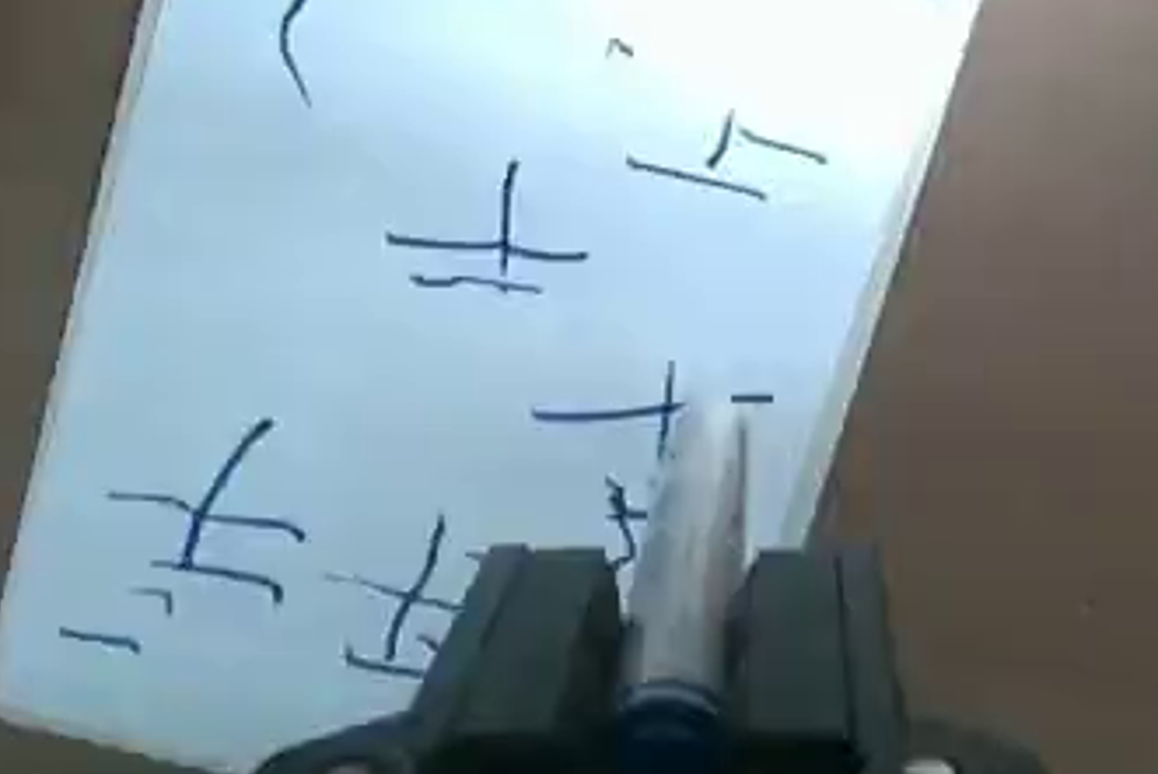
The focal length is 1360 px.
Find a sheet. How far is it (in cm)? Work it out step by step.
Position in the image: (519, 323)
Endpoints: (94, 193), (856, 378)
Size in pixels = √((856 - 94)² + (378 - 193)²) = 784 px
True size ≈ 22.3 cm
Depth = focal length × true size / size in pixels = 1360 × 22.3 / 784 = 38.7 cm
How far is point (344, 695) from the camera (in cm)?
40.5
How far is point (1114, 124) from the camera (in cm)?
39.2
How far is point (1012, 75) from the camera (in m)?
0.389
